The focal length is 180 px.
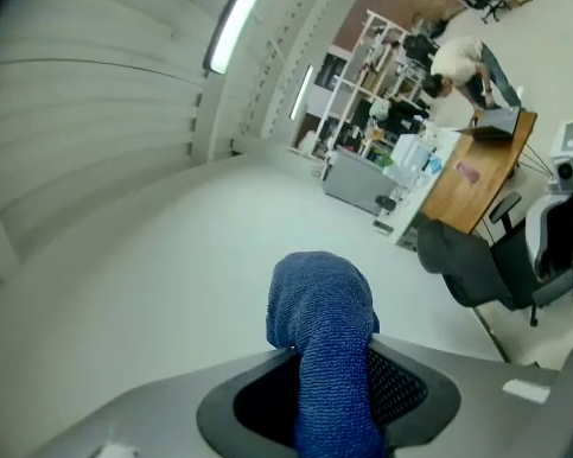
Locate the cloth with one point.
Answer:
[325,354]

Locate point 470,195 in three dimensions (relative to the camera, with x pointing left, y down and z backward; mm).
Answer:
(-1203, -273, -812)

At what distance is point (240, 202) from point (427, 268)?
4.098ft

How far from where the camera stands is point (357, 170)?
6.136 feet

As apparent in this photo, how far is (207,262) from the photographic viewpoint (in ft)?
2.576

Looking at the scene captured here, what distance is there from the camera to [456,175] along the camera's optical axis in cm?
96.7

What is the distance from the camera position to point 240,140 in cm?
256.9

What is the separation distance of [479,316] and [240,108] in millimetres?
3564

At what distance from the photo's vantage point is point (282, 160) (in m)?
2.540

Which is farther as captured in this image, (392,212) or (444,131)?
(392,212)

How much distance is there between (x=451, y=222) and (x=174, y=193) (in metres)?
1.953

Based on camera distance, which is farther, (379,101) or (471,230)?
(379,101)

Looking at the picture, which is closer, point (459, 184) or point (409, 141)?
point (459, 184)

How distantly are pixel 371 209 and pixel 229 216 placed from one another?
1639 millimetres

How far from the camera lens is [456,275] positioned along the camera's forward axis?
540mm

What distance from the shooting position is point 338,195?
2079 mm

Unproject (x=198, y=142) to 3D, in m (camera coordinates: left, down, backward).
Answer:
(0.862, -0.828, -1.647)

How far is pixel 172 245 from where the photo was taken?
815mm
